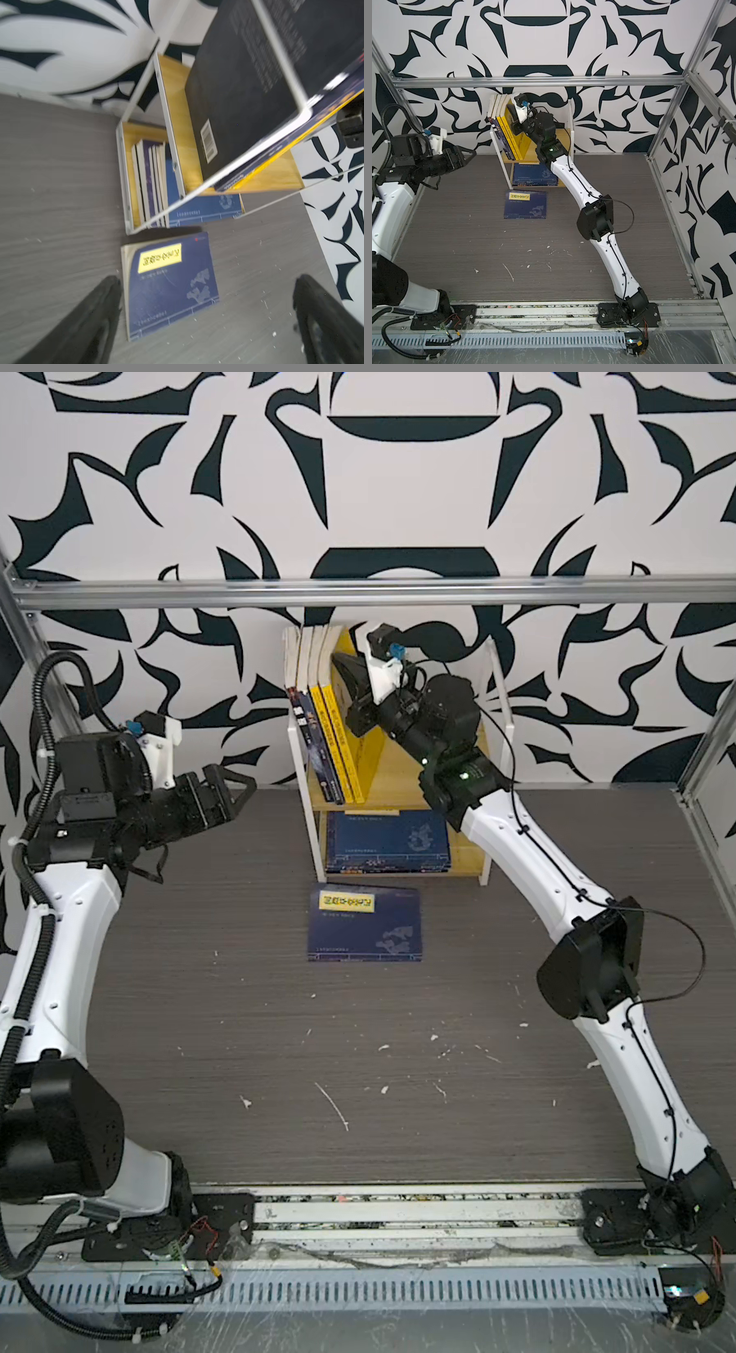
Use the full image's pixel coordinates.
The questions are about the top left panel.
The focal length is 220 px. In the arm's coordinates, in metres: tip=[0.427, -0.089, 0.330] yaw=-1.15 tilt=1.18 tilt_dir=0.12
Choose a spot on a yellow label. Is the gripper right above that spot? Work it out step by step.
Yellow label: pixel (160, 258)
Spot straight below the gripper: (69, 318)
Offset right in the image ≈ 0.114 m
Offset up in the image ≈ 0.084 m
Image right, in the arm's axes = (cos(yaw), sin(yaw)) = (cos(-1.15), sin(-1.15)) = (0.408, -0.913)
Image up, in the arm's axes = (-sin(yaw), cos(yaw)) = (0.913, 0.408)
Move = offset right × image right + offset up × image up = 0.114 × (0.408, -0.913) + 0.084 × (0.913, 0.408) = (0.123, -0.070) m
Target = tip + move = (0.427, -0.089) + (0.123, -0.070) = (0.550, -0.159) m
Length of the move = √(0.123² + (-0.070)²) = 0.142 m
Lined up (within 0.02 m)? 0.142 ≥ 0.02, so no
